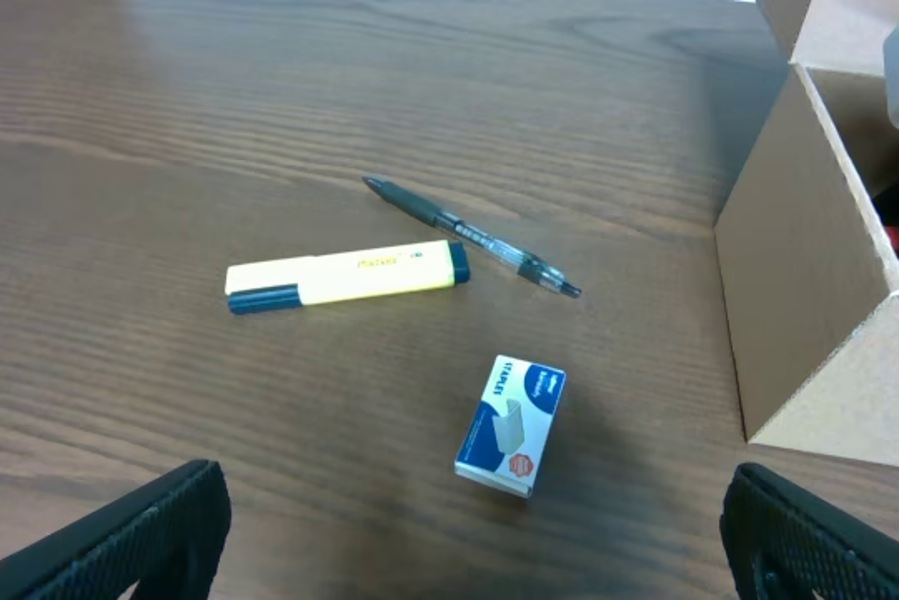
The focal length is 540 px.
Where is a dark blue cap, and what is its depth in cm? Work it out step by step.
Location: (270, 299)
Endpoints: (228, 305), (299, 295)
Size in pixels = sqrt((299 - 228)^2 + (305 - 295)^2) = 72 px
Actual size ≈ 3.3 cm
Depth = focal length * actual size / size in pixels = 540 * 3.3 / 72 = 24.8 cm
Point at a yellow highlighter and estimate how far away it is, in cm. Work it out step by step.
Location: (307, 280)
Endpoints: (225, 291), (466, 262)
Size in pixels = sqrt((466 - 225)^2 + (291 - 262)^2) = 243 px
Actual size ≈ 11.6 cm
Depth = focal length * actual size / size in pixels = 540 * 11.6 / 243 = 25.8 cm
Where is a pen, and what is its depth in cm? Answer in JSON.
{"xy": [536, 272], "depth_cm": 27.7}
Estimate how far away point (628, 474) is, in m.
0.22
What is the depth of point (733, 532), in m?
0.09
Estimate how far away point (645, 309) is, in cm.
27.1
